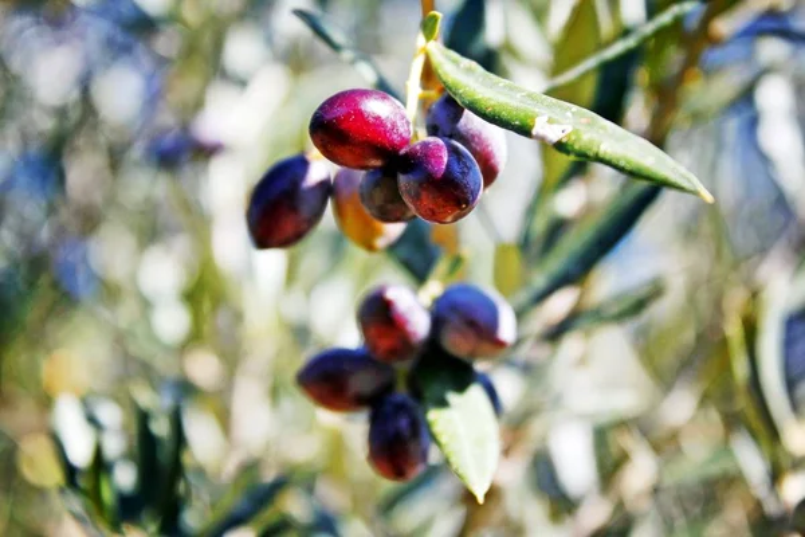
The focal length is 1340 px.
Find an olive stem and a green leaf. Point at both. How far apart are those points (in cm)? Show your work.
Olive stem: pixel (415, 79), depth ≈ 26.2 cm
Green leaf: pixel (558, 122), depth ≈ 23.2 cm
Offset in the image plane ≈ 2.7 cm
Depth offset = 26.2 − 23.2 = 3.0 cm
Straight-line distance = √(offset in the image plane² + depth offset²) = √(2.7² + 3.0²) = 4.0 cm
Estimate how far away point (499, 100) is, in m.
0.234
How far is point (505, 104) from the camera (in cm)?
23.3
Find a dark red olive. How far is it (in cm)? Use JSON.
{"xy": [360, 128], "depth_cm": 24.9}
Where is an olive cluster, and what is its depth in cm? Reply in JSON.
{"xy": [379, 172], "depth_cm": 26.4}
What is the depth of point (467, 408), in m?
0.287
